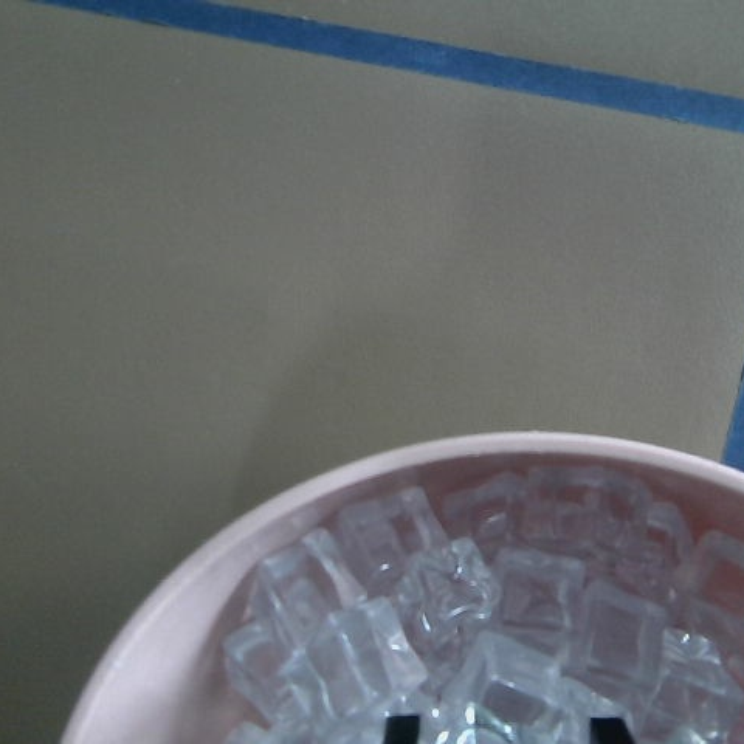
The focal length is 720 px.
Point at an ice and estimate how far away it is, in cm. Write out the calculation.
Location: (540, 582)
Edges: (523, 642), (543, 554)
Apparent span = √((543 - 523)² + (642 - 554)²) = 90 px
Physical span ≈ 2.2 cm
Depth = focal length · physical span / apparent span = 720 · 2.2 / 90 = 17.6 cm
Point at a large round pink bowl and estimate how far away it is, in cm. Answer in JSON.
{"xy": [157, 688], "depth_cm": 16.6}
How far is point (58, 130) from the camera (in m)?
0.238
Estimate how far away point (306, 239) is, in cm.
23.2
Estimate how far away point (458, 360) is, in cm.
23.0
